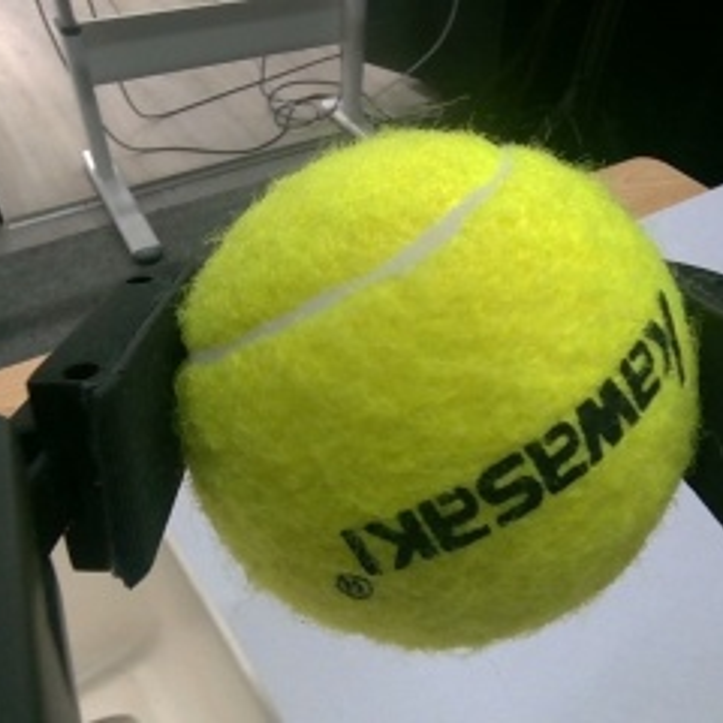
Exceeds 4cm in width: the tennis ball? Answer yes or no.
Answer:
yes
